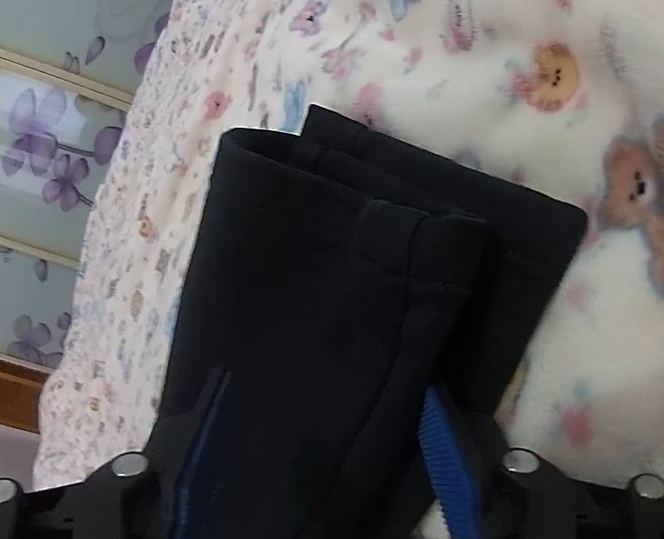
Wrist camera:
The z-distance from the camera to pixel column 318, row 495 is 12 cm.
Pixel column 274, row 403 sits 13 cm from the camera.
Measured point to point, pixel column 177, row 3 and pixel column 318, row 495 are 106 cm apart.
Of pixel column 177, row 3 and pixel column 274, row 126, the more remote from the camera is pixel column 177, row 3.
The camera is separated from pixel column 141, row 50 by 181 cm.
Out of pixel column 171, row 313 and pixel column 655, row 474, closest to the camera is pixel column 655, row 474.
